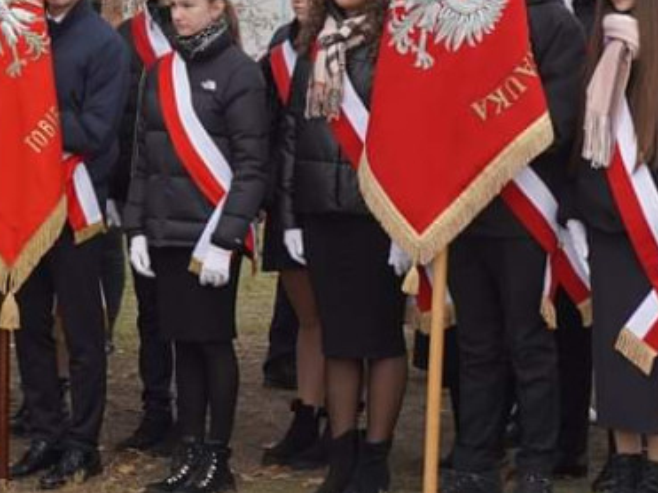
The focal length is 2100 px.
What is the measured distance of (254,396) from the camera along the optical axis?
10.5 m

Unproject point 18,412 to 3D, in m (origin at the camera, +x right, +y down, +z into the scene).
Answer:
(-1.47, 0.78, 10.03)

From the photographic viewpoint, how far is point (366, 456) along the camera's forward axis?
802 centimetres

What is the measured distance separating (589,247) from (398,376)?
887mm

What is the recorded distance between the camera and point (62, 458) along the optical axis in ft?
28.0

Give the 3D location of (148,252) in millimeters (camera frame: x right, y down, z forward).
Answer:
(-688, 22, 8022)

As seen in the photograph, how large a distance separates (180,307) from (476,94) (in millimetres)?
1422

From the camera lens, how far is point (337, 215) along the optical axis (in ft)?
25.9

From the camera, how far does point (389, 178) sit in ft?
24.7

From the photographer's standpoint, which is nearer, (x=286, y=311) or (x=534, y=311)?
(x=534, y=311)

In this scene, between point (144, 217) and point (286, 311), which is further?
point (286, 311)

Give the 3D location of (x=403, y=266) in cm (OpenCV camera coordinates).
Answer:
(28, 8, 788)

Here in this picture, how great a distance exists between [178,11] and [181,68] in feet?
0.72

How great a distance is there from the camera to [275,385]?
10712 mm

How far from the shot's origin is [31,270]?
8.29 meters

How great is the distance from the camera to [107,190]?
8684 mm

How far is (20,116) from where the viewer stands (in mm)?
8256

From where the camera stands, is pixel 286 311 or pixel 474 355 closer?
pixel 474 355

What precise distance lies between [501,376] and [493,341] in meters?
0.15

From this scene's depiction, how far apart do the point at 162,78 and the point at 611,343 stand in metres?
2.00

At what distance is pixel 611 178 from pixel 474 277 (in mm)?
676
